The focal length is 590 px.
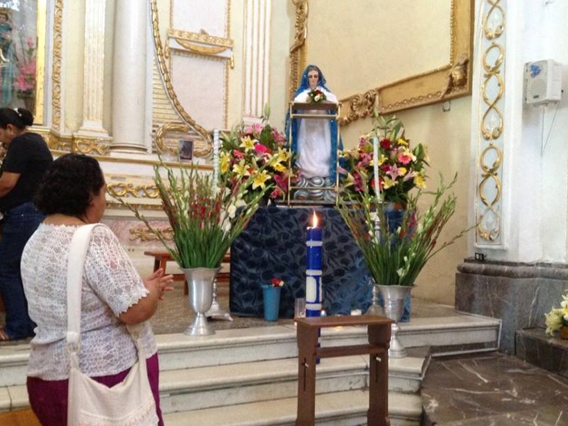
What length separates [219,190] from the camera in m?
3.75

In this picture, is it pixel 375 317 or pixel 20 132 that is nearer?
pixel 375 317

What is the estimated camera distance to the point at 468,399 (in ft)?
10.5

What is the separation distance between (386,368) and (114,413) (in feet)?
4.36

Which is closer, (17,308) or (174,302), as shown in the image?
(17,308)

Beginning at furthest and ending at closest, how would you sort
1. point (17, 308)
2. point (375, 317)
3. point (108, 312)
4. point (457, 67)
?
point (457, 67), point (17, 308), point (375, 317), point (108, 312)

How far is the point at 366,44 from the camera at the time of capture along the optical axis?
687 centimetres

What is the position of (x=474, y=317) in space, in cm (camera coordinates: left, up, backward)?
(-146, -80, -448)

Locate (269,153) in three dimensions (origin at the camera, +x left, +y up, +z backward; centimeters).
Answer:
(11, 44, -437)

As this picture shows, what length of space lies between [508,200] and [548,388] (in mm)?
1483

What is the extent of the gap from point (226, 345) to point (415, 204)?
147 centimetres

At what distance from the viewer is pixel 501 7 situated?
4555mm

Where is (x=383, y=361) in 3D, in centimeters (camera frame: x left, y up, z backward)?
(-46, -68, -268)

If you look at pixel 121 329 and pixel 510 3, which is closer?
pixel 121 329

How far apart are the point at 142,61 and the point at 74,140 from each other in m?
1.27

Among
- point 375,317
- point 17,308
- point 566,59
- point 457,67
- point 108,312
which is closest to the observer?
point 108,312

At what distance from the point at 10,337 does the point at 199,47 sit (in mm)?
5214

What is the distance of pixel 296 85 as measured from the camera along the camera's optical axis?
815 centimetres

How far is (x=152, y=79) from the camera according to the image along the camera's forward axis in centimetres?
743

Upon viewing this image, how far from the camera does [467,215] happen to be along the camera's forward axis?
525 cm

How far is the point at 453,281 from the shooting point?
17.9ft

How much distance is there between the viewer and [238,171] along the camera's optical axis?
4220 mm

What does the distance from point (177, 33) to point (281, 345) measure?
517 cm
